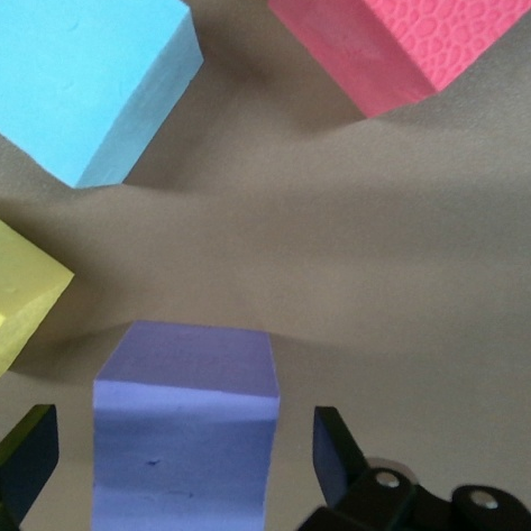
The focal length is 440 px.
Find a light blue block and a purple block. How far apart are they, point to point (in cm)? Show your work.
Light blue block: pixel (78, 75), depth: about 11.9 cm
Purple block: pixel (188, 393), depth: about 13.7 cm
Offset across the image: about 9.7 cm
Depth offset = 13.7 - 11.9 = 1.8 cm
Total distance = sqrt(offset across the image^2 + depth offset^2) = sqrt(9.7^2 + 1.8^2) = 9.9 cm
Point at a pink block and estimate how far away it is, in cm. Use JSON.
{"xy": [392, 47], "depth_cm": 11.7}
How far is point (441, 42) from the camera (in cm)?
11.1
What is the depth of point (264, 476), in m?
0.142
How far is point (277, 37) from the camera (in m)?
0.169
